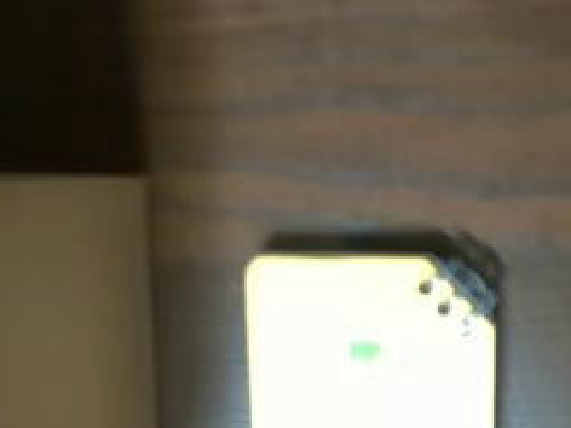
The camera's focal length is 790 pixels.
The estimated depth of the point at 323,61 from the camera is 25.6 cm.
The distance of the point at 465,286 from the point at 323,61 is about 8.5 cm.
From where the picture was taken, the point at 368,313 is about 24.4 cm away.
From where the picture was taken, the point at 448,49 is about 24.4 cm away.
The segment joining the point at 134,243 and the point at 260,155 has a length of 5.1 cm.
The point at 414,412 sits 24.2 cm from the camera.
